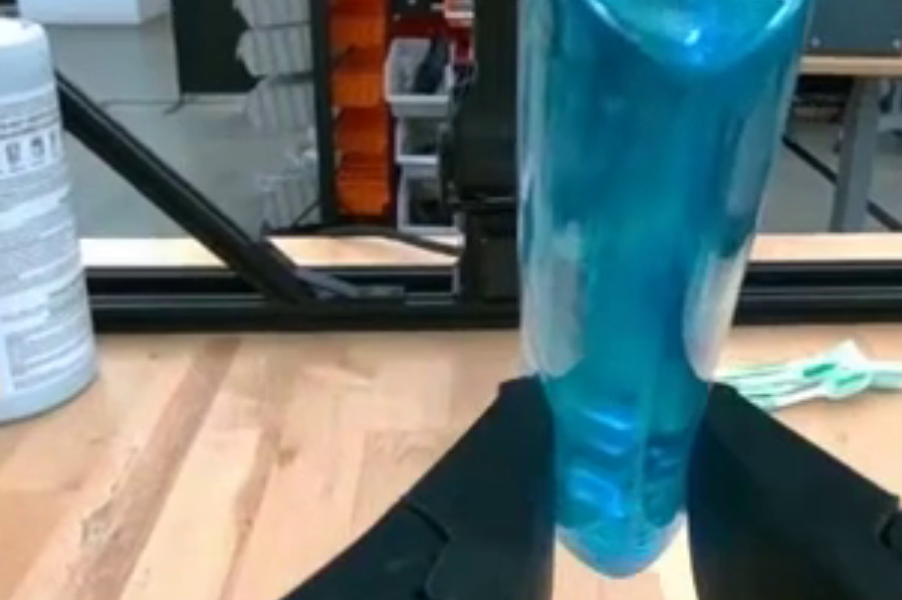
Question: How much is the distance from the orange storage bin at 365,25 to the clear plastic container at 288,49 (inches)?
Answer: About 10.4 inches.

